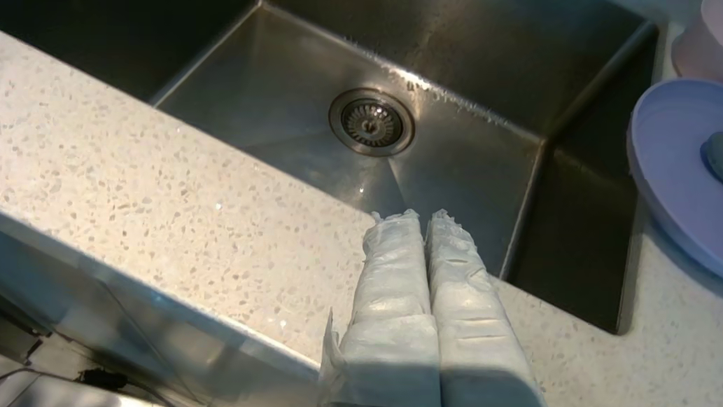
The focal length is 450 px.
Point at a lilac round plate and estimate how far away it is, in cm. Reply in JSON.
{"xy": [687, 109], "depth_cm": 38.9}
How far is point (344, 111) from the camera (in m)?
0.618
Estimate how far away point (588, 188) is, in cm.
46.5
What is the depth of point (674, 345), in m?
0.293
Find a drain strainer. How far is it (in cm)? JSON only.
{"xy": [370, 120], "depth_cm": 62.2}
